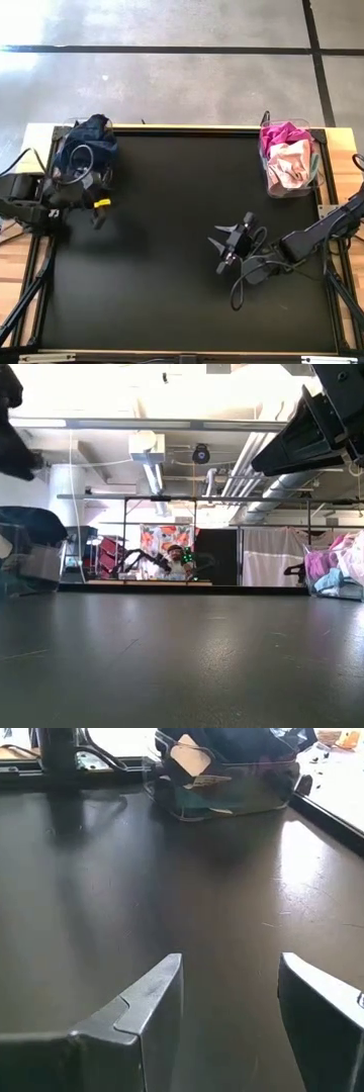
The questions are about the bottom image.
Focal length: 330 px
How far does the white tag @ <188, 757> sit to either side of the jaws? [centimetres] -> left by 3
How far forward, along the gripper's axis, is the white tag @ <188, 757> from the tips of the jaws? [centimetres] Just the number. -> 39
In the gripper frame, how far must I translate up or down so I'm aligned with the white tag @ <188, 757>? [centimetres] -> up by 9
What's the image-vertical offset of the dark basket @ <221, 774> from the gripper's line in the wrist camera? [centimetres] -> up by 7
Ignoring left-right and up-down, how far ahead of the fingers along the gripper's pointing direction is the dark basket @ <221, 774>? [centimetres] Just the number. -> 41
